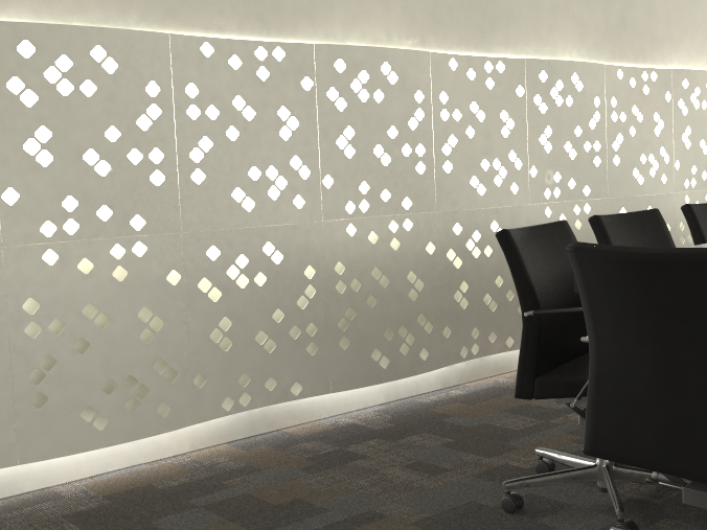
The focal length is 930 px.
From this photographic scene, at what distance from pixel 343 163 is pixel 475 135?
74cm

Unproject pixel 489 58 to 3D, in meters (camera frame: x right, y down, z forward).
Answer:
(0.59, -0.90, 4.03)

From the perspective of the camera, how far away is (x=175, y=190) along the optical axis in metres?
3.04

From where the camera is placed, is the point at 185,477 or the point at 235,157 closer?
the point at 185,477

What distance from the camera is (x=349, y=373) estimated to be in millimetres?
3544

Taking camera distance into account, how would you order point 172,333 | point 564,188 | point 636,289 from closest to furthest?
point 636,289
point 172,333
point 564,188

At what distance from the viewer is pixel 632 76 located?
4.71 meters

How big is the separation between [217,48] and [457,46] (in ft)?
4.05

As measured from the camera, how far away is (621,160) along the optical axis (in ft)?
15.2

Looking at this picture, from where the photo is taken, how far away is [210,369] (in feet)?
10.4

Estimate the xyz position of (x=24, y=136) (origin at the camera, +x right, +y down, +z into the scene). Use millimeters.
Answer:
(-970, -379, 2711)

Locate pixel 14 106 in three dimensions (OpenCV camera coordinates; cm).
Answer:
(-99, -46, 269)

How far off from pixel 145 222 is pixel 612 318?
166cm

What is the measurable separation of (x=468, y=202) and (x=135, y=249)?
151 cm

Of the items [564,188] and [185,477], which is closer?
[185,477]

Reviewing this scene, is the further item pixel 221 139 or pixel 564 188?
pixel 564 188

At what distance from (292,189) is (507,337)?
1364 millimetres

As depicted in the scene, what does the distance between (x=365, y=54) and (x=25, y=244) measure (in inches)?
58.4

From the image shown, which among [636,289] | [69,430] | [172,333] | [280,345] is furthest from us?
[280,345]

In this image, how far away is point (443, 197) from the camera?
3.84 m

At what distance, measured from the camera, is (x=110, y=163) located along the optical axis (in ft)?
9.50

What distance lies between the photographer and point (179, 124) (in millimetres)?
3041

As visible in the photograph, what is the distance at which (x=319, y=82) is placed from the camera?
3407 millimetres
